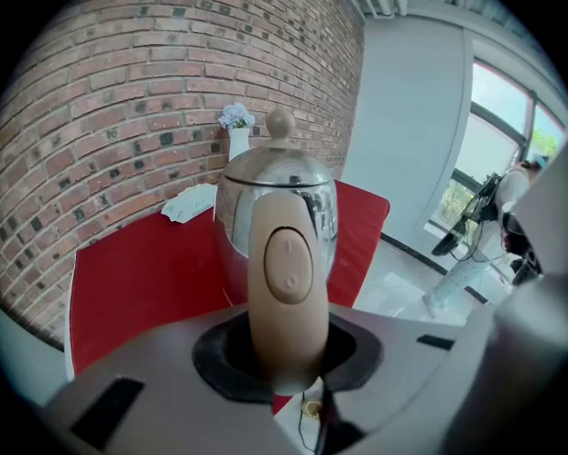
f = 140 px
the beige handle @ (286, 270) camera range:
66 millimetres
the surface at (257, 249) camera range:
71 millimetres
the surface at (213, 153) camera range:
472 millimetres
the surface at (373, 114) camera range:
1084 millimetres
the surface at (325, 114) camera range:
851 millimetres
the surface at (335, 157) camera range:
1274 millimetres
